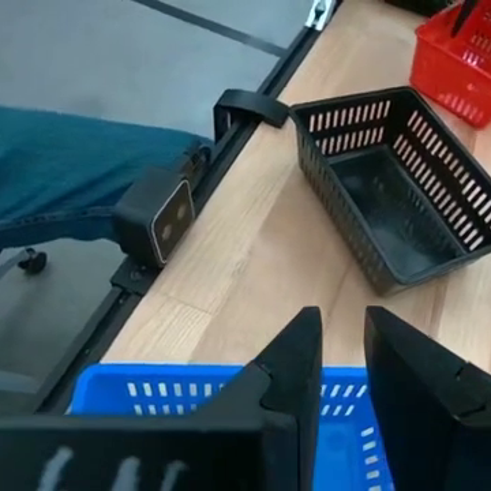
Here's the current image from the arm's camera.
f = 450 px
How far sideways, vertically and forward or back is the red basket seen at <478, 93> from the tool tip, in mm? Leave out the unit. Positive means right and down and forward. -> [147, -49, 319]
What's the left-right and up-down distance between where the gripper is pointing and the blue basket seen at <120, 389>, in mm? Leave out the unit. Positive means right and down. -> [-91, 73]
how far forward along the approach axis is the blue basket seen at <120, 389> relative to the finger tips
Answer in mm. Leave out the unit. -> 69
